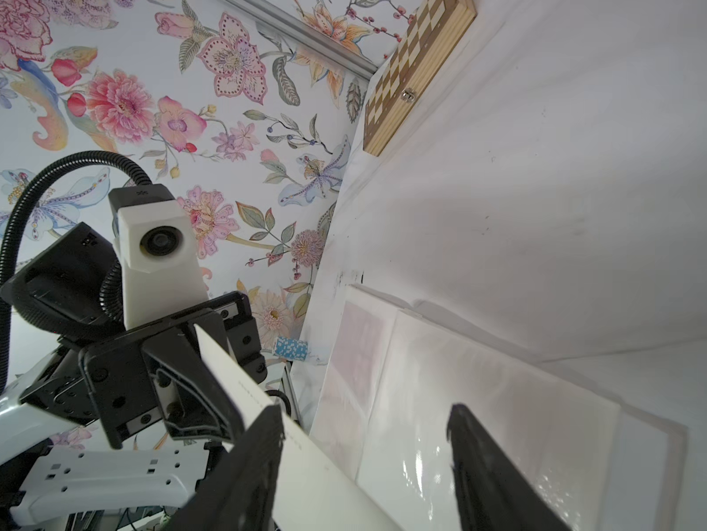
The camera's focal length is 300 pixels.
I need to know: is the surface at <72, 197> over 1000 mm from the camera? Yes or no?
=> No
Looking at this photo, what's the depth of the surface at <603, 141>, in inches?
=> Approx. 6.9 in
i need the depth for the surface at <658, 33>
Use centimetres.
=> Approx. 15.9 cm
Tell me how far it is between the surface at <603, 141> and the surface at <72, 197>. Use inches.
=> Approx. 33.1 in
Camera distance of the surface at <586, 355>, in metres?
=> Approx. 0.159 m
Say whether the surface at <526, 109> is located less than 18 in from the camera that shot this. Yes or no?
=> Yes
